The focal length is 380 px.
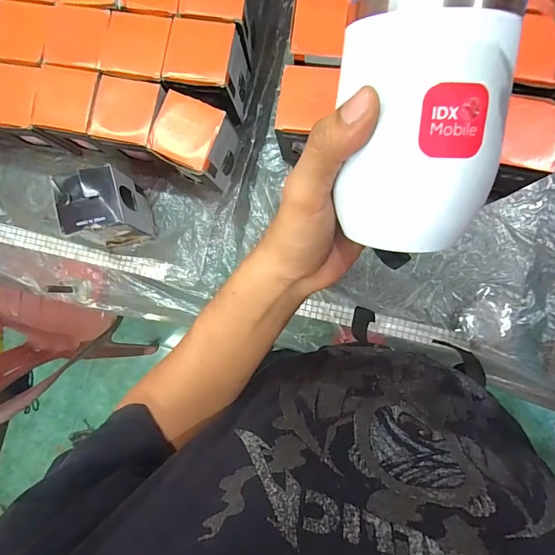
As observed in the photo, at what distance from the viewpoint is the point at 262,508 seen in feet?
0.624

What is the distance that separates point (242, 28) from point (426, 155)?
494 millimetres

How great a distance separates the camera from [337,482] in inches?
8.23

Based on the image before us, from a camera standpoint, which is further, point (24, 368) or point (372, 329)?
point (24, 368)

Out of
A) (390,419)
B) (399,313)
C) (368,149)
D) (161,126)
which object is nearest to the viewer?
(368,149)

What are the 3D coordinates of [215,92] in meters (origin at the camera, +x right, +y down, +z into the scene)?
(-0.089, -0.264, 0.544)

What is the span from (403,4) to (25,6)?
2.071ft

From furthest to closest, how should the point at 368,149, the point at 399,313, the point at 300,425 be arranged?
the point at 399,313, the point at 300,425, the point at 368,149

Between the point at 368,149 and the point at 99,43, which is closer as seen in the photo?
the point at 368,149

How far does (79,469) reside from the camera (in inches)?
9.66

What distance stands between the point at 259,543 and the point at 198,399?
142 millimetres

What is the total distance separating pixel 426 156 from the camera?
0.545 feet

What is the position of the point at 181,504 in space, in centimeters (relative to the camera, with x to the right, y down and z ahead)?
(-5.1, 12.1, 20.3)

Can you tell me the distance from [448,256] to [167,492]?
0.535 metres

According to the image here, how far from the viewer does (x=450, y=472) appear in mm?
254

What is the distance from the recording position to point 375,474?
23.0 centimetres

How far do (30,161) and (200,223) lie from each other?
1.096 feet

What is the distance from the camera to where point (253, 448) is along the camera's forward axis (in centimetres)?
23.0

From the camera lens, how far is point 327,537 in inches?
7.04

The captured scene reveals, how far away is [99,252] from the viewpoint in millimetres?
654

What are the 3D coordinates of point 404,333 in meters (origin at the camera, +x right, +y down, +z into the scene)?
(0.203, 0.090, 0.607)

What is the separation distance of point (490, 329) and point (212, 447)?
483mm

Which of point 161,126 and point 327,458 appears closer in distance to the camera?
point 327,458
